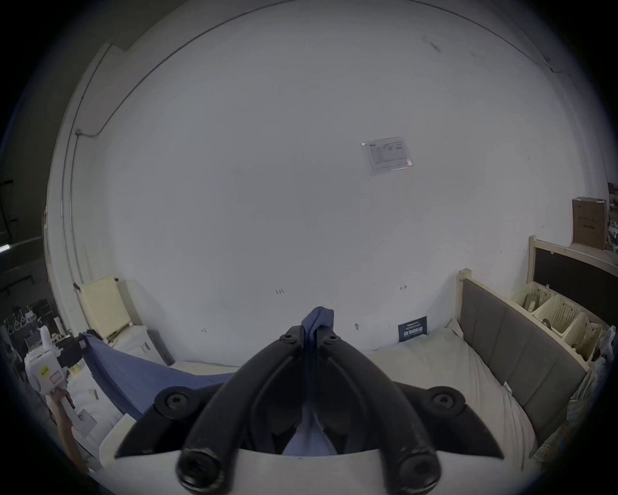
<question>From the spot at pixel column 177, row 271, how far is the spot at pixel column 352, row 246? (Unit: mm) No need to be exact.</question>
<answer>1060 mm</answer>
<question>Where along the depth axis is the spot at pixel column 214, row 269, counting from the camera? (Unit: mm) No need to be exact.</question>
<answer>921 mm</answer>
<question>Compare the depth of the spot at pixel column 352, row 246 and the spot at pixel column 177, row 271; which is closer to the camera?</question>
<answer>The spot at pixel column 352, row 246</answer>
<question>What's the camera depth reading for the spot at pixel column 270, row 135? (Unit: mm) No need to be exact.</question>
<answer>761 mm</answer>
